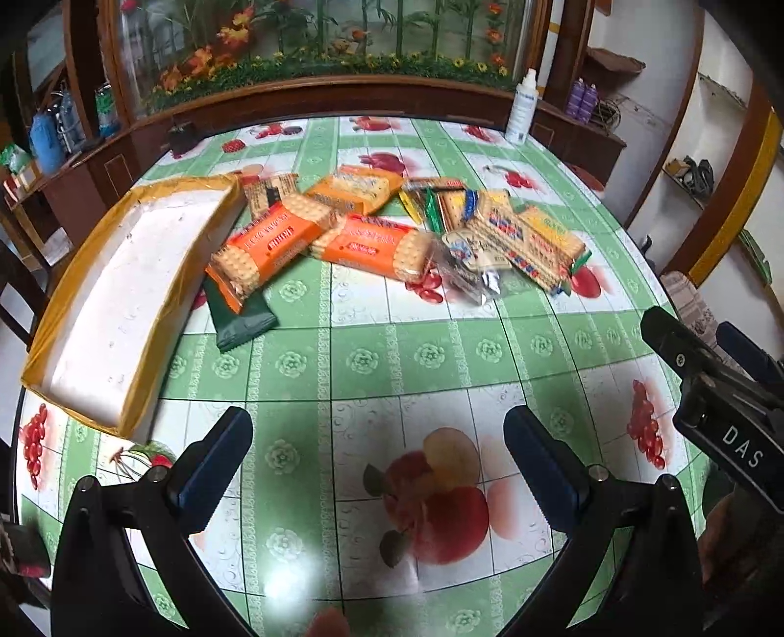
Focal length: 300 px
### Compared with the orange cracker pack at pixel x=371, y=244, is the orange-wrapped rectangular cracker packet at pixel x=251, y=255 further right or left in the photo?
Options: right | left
left

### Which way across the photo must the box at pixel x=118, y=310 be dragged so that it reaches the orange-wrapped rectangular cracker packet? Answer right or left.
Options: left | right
right

